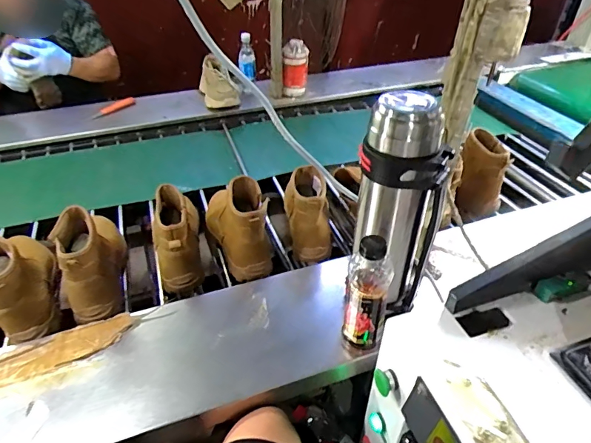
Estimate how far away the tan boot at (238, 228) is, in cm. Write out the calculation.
Edges: (237, 176), (244, 282)
Physical span: about 22.6 cm
Span in the image = sqrt((244 - 237)^2 + (282 - 176)^2) = 106 px
Focal length: about 420 px
Distance from the camera = focal length * physical span / span in the image = 420 * 22.6 / 106 = 89.5 cm
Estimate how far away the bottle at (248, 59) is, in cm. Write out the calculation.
Edges: (247, 32), (247, 78)
Physical span: about 16.4 cm
Span in the image = 78 - 32 = 46 px
Distance from the camera = focal length * physical span / span in the image = 420 * 16.4 / 46 = 149.7 cm
